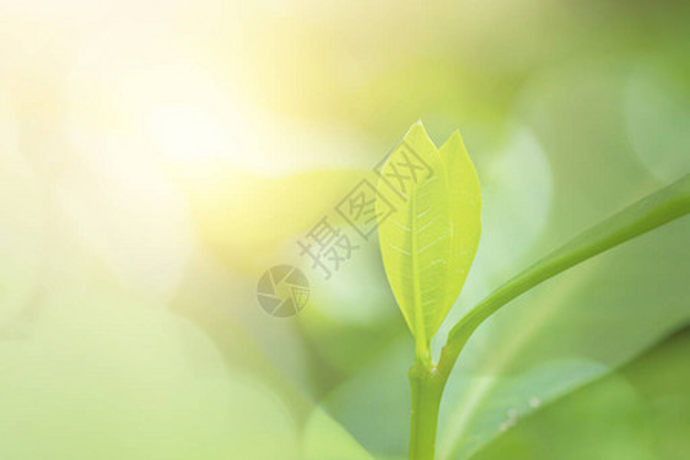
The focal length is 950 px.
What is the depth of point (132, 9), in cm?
21.5
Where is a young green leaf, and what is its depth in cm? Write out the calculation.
Pixel: (427, 227)
Edge pixels: (420, 123), (423, 353)
Size in pixels = sqrt((423 - 420)**2 + (353 - 123)**2) = 230 px
Real size ~ 3.5 cm
Depth = focal length * real size / size in pixels = 950 * 3.5 / 230 = 14.5 cm
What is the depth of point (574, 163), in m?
0.215
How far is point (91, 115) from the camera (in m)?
0.213
